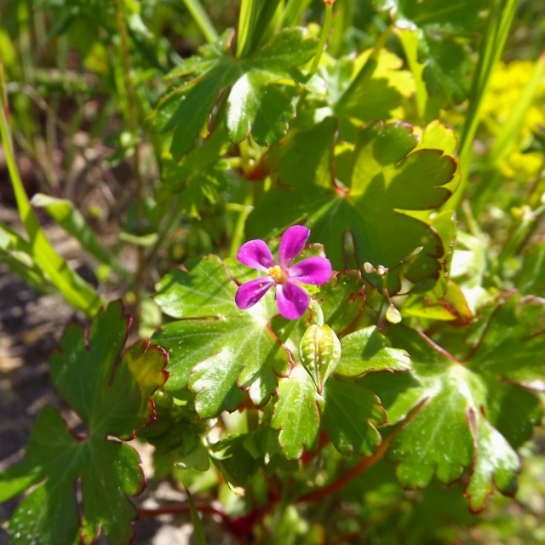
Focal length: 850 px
What depth would a depth sensor at the camera report for the leaf with red edge @ column 467, row 399? 5 inches.
I'd like the distance from the camera to the pink flower. 4 inches.
How far into the scene is the green seed pod, counting from the camera? 4 inches.
Depth estimate for pixel column 51, row 328, please. 7 inches.
Please tell me the depth of the lobed leaf @ column 363, row 197 as seen from the camera. 5 inches.
Report the depth value at pixel column 31, row 391. 7 inches.
Camera distance of pixel column 438, row 244? 5 inches.
